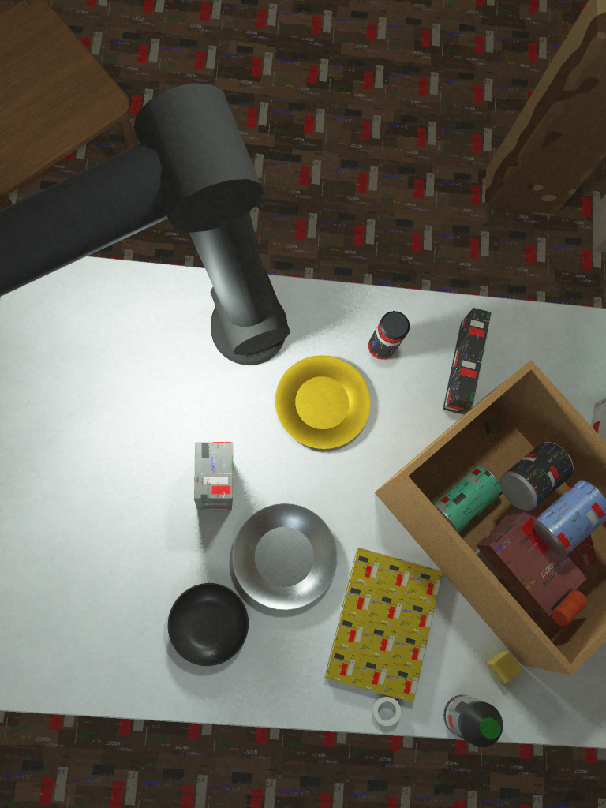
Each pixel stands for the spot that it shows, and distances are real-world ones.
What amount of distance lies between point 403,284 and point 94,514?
1445 millimetres

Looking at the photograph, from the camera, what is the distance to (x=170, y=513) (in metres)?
1.521

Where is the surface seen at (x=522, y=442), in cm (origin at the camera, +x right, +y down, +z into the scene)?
(41.3, 7.2, 160.7)

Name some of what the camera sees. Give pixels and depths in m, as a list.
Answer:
- book [384, 625]: 1.492 m

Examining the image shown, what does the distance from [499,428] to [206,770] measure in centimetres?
132.3

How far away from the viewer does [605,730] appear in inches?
59.23

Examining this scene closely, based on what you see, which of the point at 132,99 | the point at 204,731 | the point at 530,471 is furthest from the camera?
the point at 132,99

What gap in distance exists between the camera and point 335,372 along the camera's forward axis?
5.242 ft

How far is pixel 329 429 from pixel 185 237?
1.251 m

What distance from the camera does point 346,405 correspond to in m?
1.591

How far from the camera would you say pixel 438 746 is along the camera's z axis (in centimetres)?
235.2

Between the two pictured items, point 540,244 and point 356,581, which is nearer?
point 356,581

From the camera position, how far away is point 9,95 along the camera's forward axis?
2174mm

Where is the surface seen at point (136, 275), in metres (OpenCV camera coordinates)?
(-0.315, -0.242, 1.615)

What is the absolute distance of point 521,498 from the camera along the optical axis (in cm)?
141.2

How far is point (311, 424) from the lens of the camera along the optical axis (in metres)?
1.577

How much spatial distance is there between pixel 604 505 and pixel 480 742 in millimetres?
426

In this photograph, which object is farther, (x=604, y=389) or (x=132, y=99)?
(x=132, y=99)
